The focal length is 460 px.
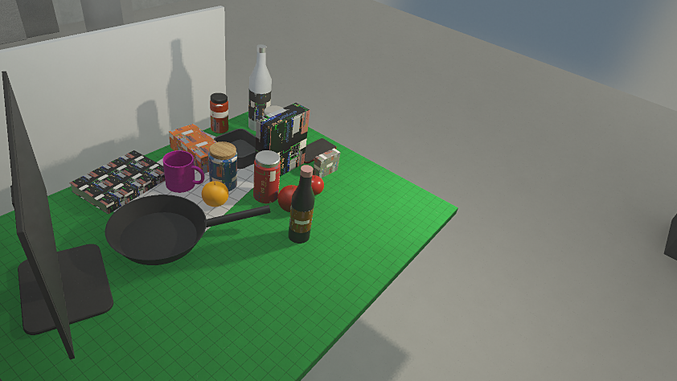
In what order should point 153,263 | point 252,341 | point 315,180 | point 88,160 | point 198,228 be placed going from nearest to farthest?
point 252,341 < point 153,263 < point 198,228 < point 315,180 < point 88,160

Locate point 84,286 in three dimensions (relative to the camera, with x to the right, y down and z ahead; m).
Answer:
(-0.571, 0.216, 1.024)

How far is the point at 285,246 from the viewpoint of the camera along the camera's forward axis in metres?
1.220

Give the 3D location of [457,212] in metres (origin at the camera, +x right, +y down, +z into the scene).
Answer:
(0.709, 0.132, 2.696)

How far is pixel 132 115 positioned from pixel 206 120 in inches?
13.94

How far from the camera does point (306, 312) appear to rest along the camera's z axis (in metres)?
1.065

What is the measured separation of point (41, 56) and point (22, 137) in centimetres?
52.9

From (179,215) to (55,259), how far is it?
0.355m

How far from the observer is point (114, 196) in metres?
1.230

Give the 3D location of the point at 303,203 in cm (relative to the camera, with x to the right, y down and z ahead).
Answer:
(-8.8, 3.4, 114.9)

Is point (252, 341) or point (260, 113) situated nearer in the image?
point (252, 341)

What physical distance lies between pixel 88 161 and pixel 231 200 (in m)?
0.617

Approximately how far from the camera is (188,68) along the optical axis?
173.2 cm

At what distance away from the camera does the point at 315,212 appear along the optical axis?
1344mm

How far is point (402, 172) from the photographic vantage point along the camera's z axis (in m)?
2.941

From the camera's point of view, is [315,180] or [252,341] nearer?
[252,341]

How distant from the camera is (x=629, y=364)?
79.48 inches

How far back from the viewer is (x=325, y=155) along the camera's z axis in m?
1.453

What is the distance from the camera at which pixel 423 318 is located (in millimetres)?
2057

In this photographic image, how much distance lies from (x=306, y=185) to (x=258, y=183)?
0.224 metres

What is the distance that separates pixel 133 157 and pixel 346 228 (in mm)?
675

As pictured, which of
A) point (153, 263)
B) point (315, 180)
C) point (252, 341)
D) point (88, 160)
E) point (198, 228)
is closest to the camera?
point (252, 341)
